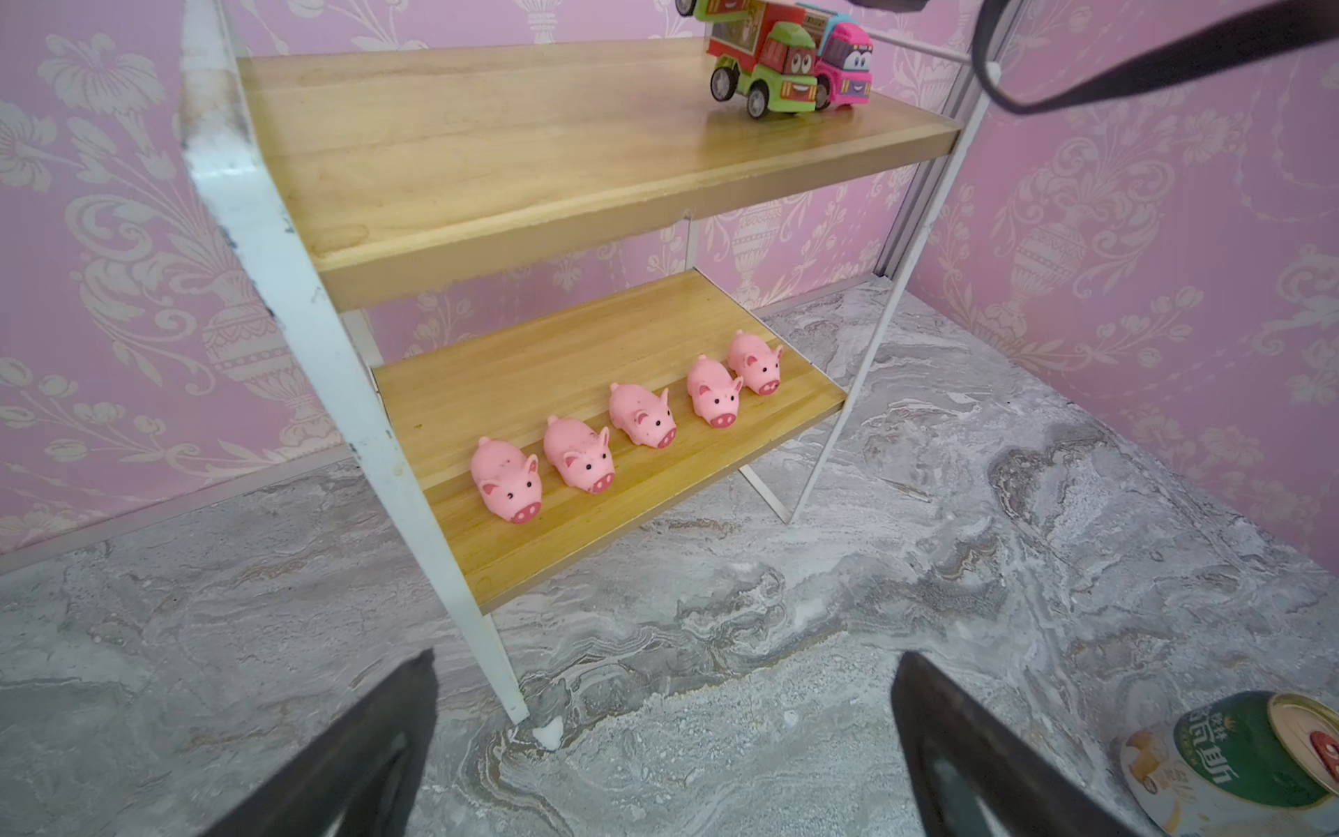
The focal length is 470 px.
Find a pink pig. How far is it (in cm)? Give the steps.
Pixel: (504, 472)
Endpoints: (470, 466), (541, 495)
Apparent size = √((541 − 470)² + (495 − 466)²) = 77 px
Real size ≈ 4.1 cm
Distance from the camera = focal length × real size / apparent size = 470 × 4.1 / 77 = 25.0 cm
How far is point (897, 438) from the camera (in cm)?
55.9
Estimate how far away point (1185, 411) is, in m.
0.583
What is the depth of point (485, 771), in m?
0.319
